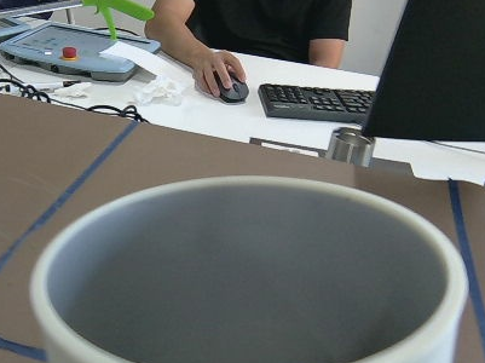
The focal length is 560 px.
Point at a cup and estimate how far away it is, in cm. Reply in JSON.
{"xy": [242, 323], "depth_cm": 15.1}
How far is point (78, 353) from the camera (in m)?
0.09
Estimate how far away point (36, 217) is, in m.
0.54
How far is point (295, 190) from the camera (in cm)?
13.8
